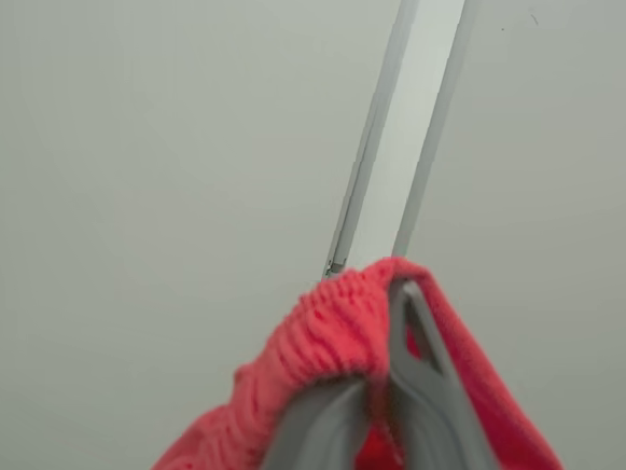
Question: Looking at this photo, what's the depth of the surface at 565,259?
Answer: Around 86.5 cm.

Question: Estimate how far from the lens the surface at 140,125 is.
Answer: Around 63.1 cm.

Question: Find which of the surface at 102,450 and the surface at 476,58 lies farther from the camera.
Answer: The surface at 476,58.

